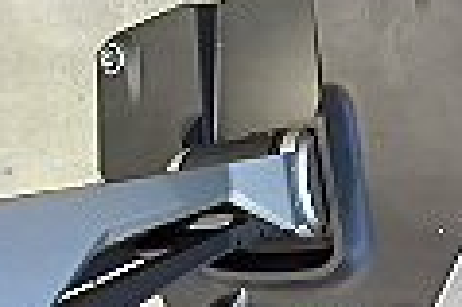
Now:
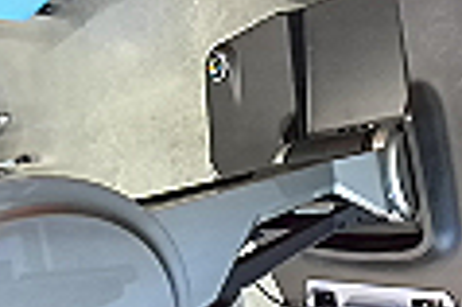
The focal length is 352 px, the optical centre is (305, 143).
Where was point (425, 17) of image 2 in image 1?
[339, 18]
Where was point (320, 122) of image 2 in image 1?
[228, 125]
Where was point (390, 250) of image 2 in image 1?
[297, 269]
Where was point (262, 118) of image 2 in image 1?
[161, 120]
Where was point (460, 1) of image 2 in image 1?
[373, 4]
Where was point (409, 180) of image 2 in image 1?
[320, 189]
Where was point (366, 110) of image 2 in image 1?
[278, 114]
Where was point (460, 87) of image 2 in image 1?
[372, 91]
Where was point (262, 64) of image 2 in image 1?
[164, 58]
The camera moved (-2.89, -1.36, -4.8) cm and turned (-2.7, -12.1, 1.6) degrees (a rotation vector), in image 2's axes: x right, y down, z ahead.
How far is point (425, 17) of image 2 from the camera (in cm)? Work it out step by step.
Same point in image 1: (339, 18)
Lens distortion: small
With the camera's turn undone = (339, 18) rotated by (2.7, 12.1, -1.6) degrees = (414, -9)
Shift in y = -9 - 17 = -26 px
Pixels from centre = -9 - 143 = -152 px
Depth = (focal length * move down - pixels from centre * move ahead) / shift = (352 * (-1.36) - (-152) * (-4.8)) / (-26) = (-478.72 - 729.6) / (-26) = -1208.32 / (-26) = 46.5 cm
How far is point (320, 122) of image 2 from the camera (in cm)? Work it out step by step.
Same point in image 1: (228, 125)
Lens distortion: small
With the camera's turn undone = (228, 125) rotated by (2.7, 12.1, -1.6) degrees = (303, 110)
Shift in x = 303 - 320 = -17 px
Pixels from centre = 303 - 305 = -2 px
Depth = (focal length * move right - pixels from centre * move ahead) / shift = (352 * (-2.89) - (-2) * (-4.8)) / (-17) = (-1017.28 - 9.6) / (-17) = -1026.88 / (-17) = 60.4 cm
